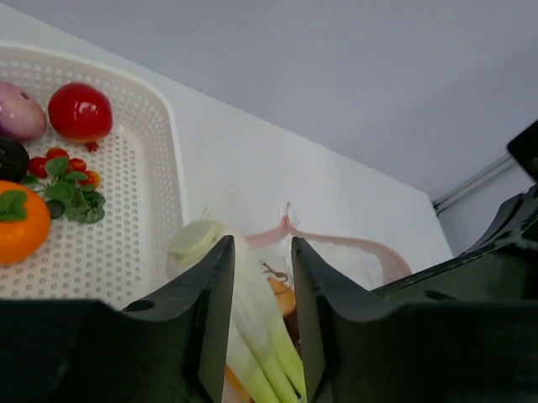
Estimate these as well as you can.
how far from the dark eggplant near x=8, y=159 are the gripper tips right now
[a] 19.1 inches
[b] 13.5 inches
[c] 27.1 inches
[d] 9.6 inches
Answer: b
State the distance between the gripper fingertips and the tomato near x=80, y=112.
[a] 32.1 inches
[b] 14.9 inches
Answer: b
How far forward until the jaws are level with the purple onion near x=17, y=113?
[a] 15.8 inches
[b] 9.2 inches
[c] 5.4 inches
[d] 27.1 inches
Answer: b
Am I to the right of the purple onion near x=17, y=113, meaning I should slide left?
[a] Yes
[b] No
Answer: a
